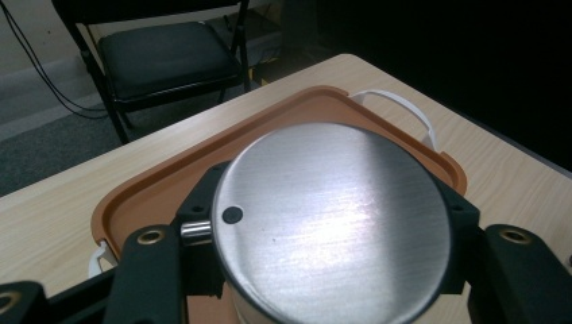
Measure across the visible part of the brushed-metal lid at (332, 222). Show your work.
Actual size: about 5.7 cm
Endpoints: (212, 222), (448, 222)
Apparent size = 448 - 212 = 236 px
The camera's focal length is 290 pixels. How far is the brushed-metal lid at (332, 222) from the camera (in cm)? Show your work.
Distance from the camera = focal length * actual size / apparent size = 290 * 5.7 / 236 = 7.0 cm
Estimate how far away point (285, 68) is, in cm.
148.6
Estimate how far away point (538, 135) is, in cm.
78.0
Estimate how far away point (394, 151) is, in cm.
8.5
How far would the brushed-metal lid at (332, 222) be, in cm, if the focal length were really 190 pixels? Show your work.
Distance from the camera = focal length * actual size / apparent size = 190 * 5.7 / 236 = 4.6 cm
